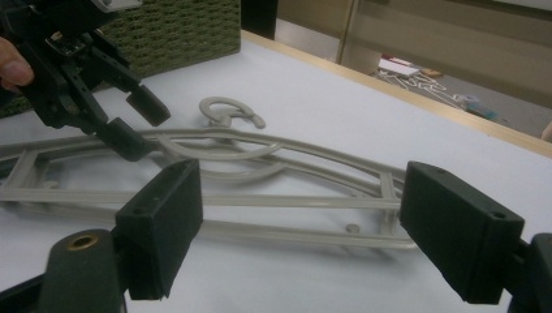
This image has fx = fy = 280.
- sensor-to-point (425,218) distance: 9.0 cm
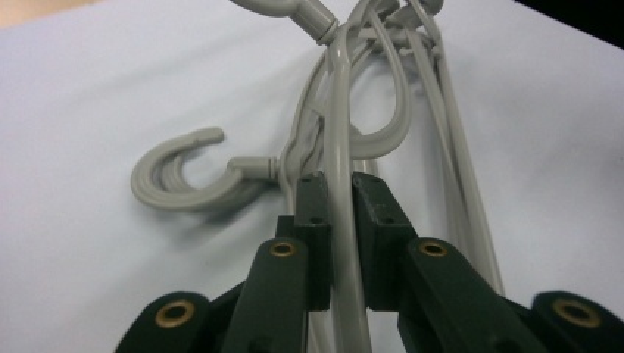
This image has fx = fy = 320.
- sensor-to-point (514,133) distance: 25.9 cm
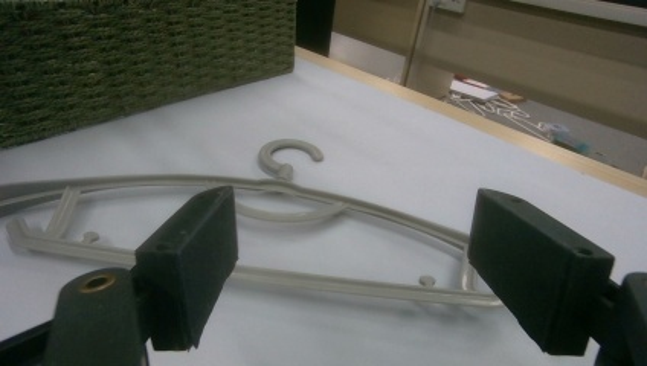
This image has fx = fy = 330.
- sensor-to-point (122,142) distance: 33.6 cm
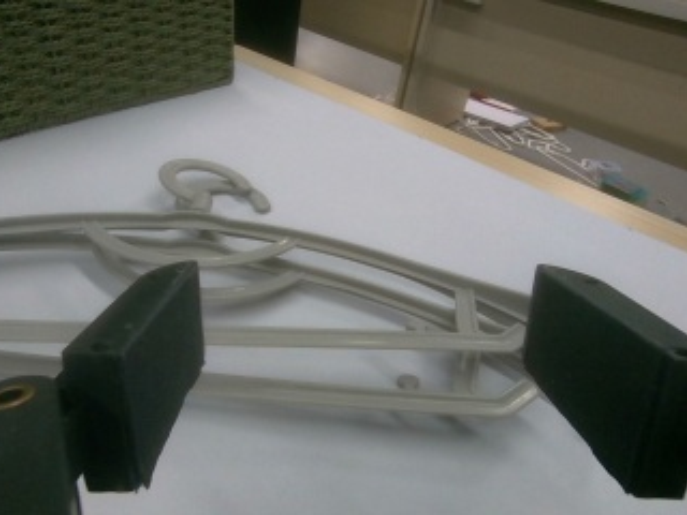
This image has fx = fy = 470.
- sensor-to-point (286,277) distance: 27.1 cm
